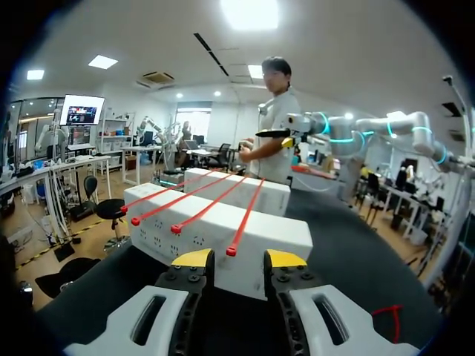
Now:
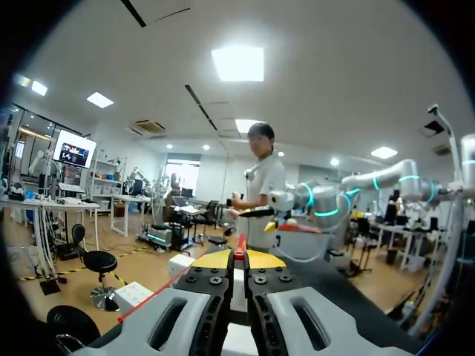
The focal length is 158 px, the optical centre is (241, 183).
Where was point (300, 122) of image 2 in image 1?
[314, 71]
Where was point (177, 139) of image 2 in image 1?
[187, 88]
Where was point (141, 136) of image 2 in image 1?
[149, 88]
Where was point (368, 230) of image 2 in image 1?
[378, 188]
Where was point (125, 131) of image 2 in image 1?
[132, 86]
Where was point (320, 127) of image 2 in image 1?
[336, 78]
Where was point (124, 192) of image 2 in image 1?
[134, 144]
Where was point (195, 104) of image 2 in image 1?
[205, 52]
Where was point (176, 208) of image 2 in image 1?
[188, 151]
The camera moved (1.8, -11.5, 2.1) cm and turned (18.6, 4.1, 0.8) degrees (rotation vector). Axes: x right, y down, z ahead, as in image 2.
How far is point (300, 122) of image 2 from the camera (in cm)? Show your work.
Match in image 1: (314, 71)
Lens distortion: too large to triangulate
Estimated depth ≈ 287.7 cm
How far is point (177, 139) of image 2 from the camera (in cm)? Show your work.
Match in image 1: (187, 88)
Lens distortion: too large to triangulate
Estimated depth ≈ 421.4 cm
